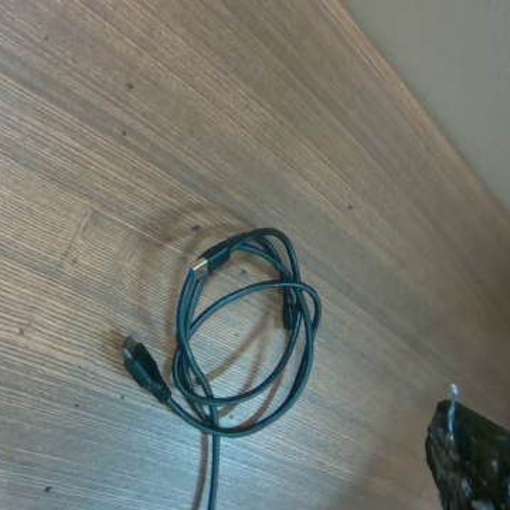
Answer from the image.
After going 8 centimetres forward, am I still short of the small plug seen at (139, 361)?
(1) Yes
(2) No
(1)
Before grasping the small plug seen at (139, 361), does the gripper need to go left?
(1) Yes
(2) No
(1)
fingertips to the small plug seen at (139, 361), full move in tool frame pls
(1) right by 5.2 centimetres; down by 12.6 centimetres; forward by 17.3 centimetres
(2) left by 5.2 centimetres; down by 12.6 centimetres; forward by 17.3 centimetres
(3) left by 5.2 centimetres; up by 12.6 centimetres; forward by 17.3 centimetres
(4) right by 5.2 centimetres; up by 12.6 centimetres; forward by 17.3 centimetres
(2)
